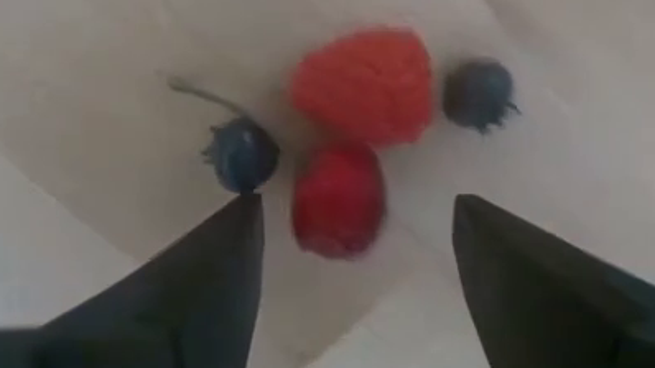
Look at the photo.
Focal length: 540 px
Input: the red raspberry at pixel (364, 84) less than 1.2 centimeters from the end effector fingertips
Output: Nope
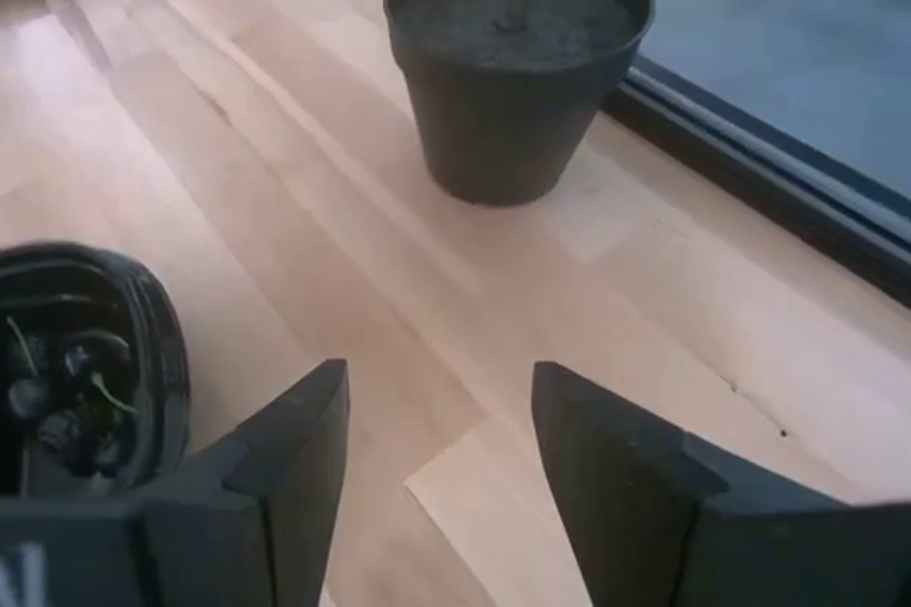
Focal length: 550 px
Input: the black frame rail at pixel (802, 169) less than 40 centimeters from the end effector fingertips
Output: Yep
